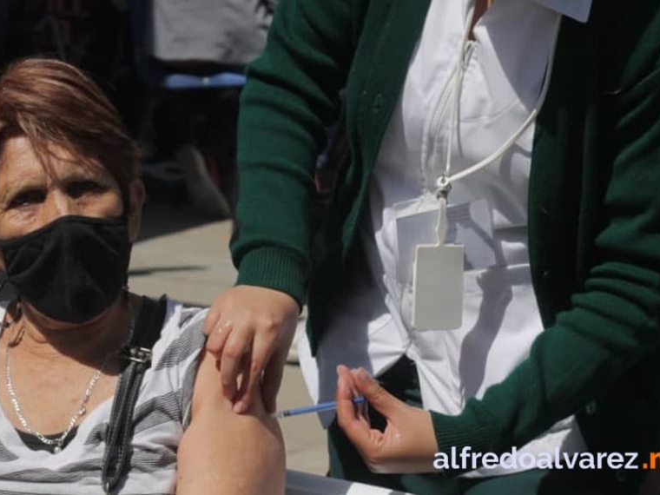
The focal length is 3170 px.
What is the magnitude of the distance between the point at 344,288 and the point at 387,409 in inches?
24.5

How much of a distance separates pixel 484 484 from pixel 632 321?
0.52 metres

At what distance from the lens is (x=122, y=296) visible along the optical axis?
4.82 m

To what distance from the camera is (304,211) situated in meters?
4.31

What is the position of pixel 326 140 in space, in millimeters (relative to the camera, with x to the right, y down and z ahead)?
(-4, -158, 4684)

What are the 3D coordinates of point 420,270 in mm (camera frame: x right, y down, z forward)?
(120, 31, 4213)

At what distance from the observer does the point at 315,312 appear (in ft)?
15.7

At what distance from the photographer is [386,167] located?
4474 millimetres

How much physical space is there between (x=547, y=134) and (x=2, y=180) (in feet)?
3.09

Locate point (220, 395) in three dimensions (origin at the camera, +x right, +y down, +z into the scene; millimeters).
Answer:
(-153, 206, 4424)

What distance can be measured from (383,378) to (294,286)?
0.61 metres

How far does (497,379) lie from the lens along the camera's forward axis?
4.44 meters

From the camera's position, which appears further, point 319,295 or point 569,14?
point 319,295

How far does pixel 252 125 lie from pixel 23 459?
58cm

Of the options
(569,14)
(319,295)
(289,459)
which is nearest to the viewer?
(569,14)

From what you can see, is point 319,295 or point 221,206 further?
point 221,206

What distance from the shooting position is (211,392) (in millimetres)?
4475

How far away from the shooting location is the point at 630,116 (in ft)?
13.3

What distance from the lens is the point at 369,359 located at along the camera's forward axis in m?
4.66

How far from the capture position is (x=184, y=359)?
4646mm

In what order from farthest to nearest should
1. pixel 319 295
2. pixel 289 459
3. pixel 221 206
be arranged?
pixel 221 206 > pixel 289 459 > pixel 319 295

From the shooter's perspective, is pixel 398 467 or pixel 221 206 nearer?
pixel 398 467

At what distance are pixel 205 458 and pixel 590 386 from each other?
0.59 m
